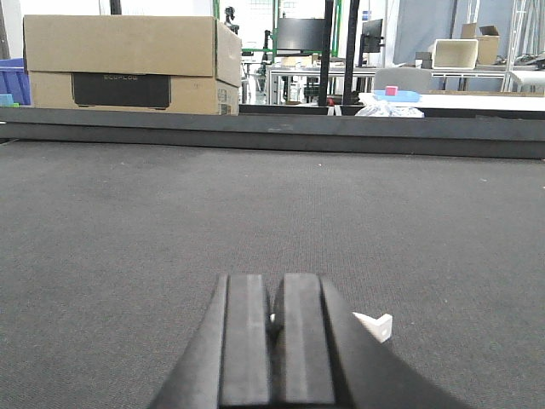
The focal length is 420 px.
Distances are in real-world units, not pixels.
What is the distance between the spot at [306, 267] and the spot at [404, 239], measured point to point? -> 5.9 inches.
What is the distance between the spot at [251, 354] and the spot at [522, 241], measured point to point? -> 21.9 inches.
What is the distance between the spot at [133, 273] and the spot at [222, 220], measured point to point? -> 6.6 inches.
